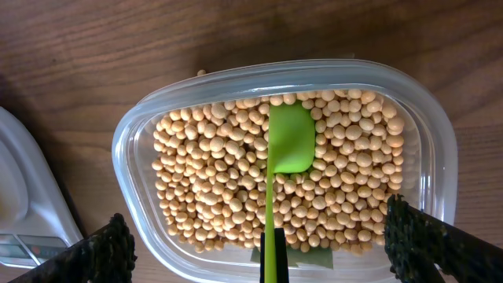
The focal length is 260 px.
Does reaching the green spoon at column 292, row 142 mean moving the hand left or right?
Right.

Sideways distance, fingertips to the white scale at column 39, row 230 in metres?
0.225 metres to the left.

Which one, up or down in the camera frame, makes the tool point straight at the green spoon at column 292, row 142?
Up.

